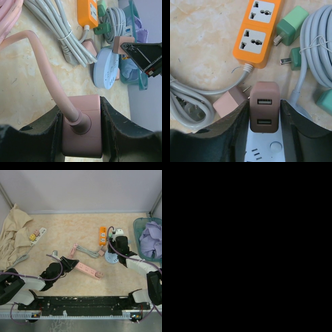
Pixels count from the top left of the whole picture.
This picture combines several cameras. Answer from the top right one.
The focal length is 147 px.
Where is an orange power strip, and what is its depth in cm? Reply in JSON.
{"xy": [257, 32], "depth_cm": 21.5}
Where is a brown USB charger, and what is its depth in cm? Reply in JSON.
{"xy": [264, 106], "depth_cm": 12.5}
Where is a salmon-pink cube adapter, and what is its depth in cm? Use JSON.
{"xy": [227, 103], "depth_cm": 20.8}
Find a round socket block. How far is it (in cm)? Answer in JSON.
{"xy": [259, 151], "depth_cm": 18.1}
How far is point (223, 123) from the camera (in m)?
0.085
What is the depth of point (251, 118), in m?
0.130
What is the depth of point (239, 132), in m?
0.096
